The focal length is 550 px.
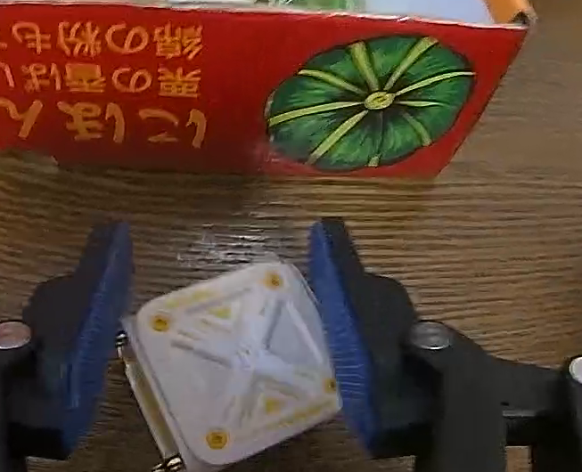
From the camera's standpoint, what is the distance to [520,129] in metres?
0.21

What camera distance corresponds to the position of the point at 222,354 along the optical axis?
111 millimetres

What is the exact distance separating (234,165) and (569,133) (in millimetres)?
146

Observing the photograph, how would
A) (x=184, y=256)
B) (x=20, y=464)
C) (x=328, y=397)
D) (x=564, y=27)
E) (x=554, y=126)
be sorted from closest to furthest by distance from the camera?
(x=20, y=464)
(x=328, y=397)
(x=184, y=256)
(x=554, y=126)
(x=564, y=27)

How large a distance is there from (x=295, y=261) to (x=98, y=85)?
0.249ft

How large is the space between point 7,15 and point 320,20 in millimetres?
74

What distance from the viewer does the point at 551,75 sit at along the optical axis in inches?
9.13

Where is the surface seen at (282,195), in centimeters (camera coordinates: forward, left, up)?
(17.6, 0.3, 1.3)

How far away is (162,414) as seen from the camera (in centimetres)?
10.7

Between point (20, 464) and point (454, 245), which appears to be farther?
point (454, 245)

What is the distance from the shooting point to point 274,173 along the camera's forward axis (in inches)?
6.91

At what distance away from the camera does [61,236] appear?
155 mm

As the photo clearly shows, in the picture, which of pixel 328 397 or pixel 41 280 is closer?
pixel 328 397

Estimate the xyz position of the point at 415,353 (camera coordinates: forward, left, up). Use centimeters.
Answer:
(8.3, -1.9, -1.9)

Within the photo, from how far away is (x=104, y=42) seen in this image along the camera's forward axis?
4.65 inches

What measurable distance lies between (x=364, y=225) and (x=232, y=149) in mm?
49

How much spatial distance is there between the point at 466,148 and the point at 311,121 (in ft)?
0.25

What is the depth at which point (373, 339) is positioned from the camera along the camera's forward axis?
8.7 centimetres

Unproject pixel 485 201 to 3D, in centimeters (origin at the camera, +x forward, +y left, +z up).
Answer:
(18.8, -6.9, 0.9)

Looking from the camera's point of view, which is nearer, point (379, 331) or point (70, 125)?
point (379, 331)

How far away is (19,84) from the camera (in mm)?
129

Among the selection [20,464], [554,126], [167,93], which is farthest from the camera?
[554,126]
